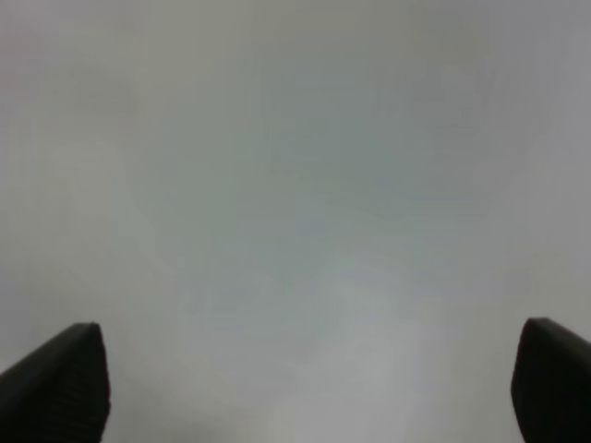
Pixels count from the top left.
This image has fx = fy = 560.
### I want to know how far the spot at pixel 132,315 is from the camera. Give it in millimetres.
227

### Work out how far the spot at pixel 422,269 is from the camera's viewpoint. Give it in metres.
0.238

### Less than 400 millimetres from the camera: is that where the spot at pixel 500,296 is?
yes

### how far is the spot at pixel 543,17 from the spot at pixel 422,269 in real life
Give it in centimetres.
10.6

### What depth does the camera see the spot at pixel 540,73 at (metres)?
0.214

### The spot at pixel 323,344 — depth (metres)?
0.246

